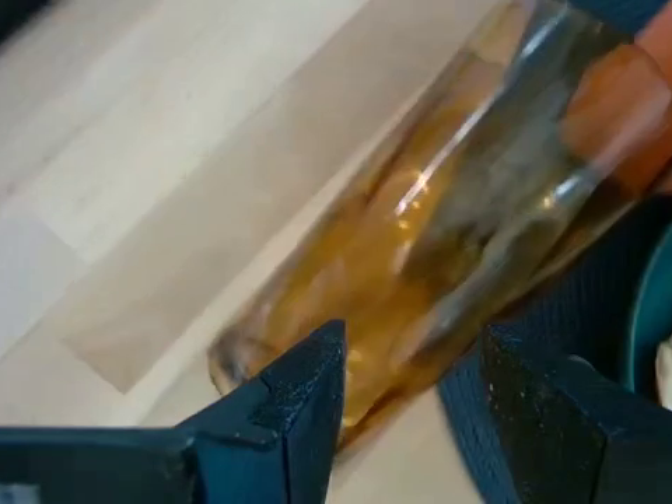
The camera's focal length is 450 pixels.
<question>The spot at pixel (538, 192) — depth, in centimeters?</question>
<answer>13.4 cm or so.</answer>
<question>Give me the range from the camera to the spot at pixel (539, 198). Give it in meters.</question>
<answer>Around 0.134 m.</answer>
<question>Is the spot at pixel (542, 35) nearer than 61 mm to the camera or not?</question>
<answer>nope</answer>
